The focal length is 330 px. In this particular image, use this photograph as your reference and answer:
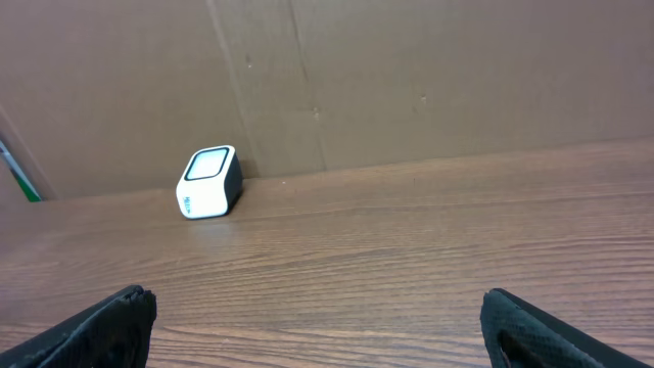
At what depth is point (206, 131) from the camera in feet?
2.230

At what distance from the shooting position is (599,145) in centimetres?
52.1

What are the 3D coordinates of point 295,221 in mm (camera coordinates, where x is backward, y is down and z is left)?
(-505, 59, 43)

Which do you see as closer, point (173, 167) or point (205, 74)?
point (205, 74)

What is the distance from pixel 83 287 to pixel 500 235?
1.814ft

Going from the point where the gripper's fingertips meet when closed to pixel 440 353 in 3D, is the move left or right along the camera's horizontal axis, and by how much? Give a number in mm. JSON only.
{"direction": "right", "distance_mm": 95}

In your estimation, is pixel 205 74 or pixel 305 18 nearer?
pixel 305 18

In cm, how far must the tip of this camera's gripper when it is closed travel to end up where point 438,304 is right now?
25.6

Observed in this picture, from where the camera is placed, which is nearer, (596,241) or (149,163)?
(596,241)

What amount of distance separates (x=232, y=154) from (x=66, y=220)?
1.375ft

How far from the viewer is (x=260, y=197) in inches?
23.94

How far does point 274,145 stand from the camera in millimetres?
660

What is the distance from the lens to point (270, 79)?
0.600 m

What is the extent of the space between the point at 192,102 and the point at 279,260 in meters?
0.403

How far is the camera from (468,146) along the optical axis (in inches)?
22.94

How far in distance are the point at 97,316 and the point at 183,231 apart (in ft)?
1.689

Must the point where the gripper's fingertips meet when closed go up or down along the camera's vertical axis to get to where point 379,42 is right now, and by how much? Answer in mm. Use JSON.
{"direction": "up", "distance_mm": 262}

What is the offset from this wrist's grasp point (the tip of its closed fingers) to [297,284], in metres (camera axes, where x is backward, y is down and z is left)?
(-0.281, 0.081, 0.029)

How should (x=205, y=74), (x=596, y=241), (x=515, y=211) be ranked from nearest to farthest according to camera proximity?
1. (x=596, y=241)
2. (x=515, y=211)
3. (x=205, y=74)

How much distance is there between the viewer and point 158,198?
709mm

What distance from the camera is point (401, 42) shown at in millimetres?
530

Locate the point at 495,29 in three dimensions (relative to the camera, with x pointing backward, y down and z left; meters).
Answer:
(-0.495, -0.231, -0.257)

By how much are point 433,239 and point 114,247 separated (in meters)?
0.503

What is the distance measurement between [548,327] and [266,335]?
11.58 inches

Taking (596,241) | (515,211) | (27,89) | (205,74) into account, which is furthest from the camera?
(27,89)

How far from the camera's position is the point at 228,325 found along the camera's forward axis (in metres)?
0.340

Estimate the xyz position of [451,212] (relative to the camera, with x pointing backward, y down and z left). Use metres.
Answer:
(-0.443, 0.040, -0.170)
